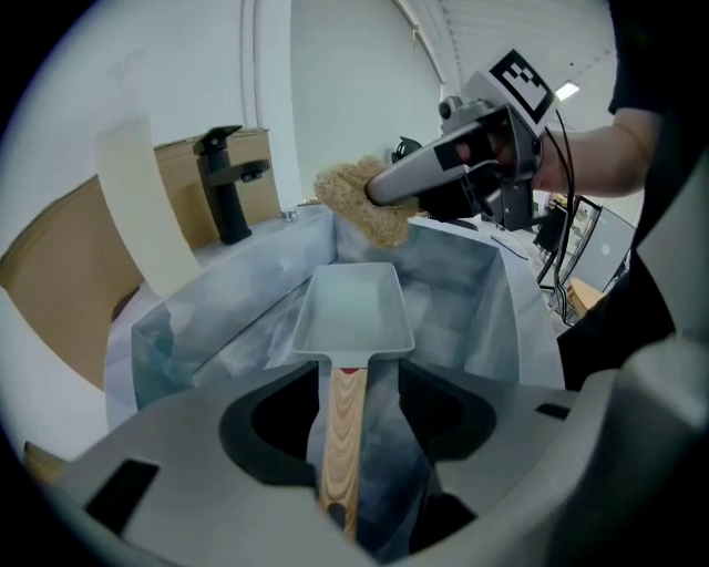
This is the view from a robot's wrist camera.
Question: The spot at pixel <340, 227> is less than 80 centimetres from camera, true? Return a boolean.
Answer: True

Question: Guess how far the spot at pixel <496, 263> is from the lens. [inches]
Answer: Approx. 8.6 inches

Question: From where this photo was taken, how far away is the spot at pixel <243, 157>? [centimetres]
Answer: Approx. 26.1 centimetres

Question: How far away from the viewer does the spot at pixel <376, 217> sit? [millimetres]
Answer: Approx. 134 millimetres

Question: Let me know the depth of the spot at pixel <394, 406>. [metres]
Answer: Approx. 0.169 metres

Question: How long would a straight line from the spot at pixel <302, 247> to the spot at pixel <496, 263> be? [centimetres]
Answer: Approx. 35.0 centimetres

